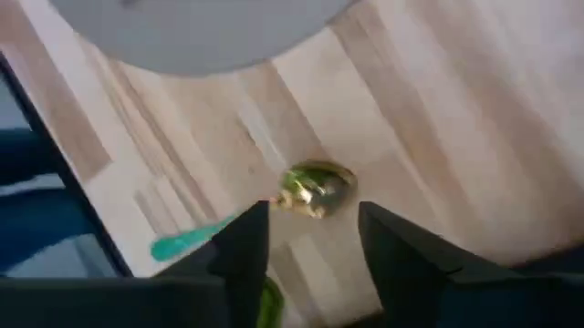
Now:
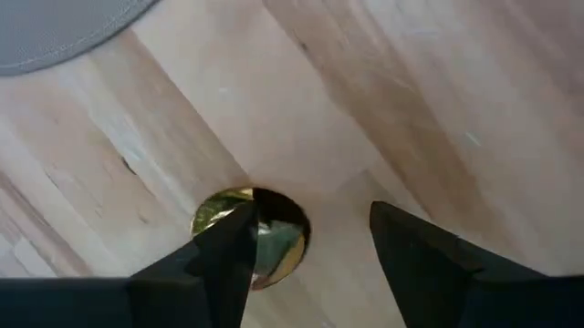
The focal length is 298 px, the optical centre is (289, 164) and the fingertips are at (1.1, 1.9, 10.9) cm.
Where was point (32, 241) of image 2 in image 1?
[170, 178]
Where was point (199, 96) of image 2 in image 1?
[304, 101]
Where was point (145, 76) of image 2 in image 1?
[273, 86]
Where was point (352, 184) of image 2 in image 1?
[383, 159]
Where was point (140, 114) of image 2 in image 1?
[265, 108]
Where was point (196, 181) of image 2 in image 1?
[291, 150]
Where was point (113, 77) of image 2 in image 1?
[252, 85]
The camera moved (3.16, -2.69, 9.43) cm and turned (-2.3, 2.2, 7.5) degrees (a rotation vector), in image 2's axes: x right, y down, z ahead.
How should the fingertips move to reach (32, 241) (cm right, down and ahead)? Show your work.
Same point in image 1: (170, 178)
Lens distortion: small
With the camera's turn undone = (170, 178) rotated by (2.3, -2.2, -7.5) degrees = (159, 183)
Disparity in x = 159 - 32 = 127 px
Pixels from centre = 159 - 289 = -130 px
Depth = (focal length * move right - pixels from centre * move ahead) / disparity = (298 * 3.16 - (-130) * 9.43) / 127 = (941.68 - (-1225.9)) / 127 = 2167.58 / 127 = 17.1 cm
Right of the camera ≈ -15.0 cm
Down from the camera ≈ 4.5 cm
Offset = (right, down, depth) - fingertips = (-15.0, 4.5, 17.1) - (1.1, 1.9, 10.9) = (-16.1, 2.6, 6.2) cm
Is that point where the fingertips would close? no
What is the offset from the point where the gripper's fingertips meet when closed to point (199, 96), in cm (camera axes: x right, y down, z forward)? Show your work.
Same point in image 1: (304, 101)
Lens distortion: small
With the camera's turn undone = (304, 101) rotated by (2.3, -2.2, -7.5) degrees = (283, 88)
Disparity in x = 283 - 199 = 84 px
Pixels from centre = 283 - 289 = -6 px
Depth = (focal length * move right - pixels from centre * move ahead) / disparity = (298 * 3.16 - (-6) * 9.43) / 84 = (941.68 - (-56.58)) / 84 = 998.26 / 84 = 11.9 cm
Right of the camera = (x - centre x) * depth / focal length = (199 - 289) * 11.9 / 298 = -3.6 cm
Down from the camera = (y - centre y) * depth / focal length = (96 - 164) * 11.9 / 298 = -2.7 cm
Offset = (right, down, depth) - fingertips = (-3.6, -2.7, 11.9) - (1.1, 1.9, 10.9) = (-4.7, -4.6, 1.0) cm
Is that point where the fingertips would close? no
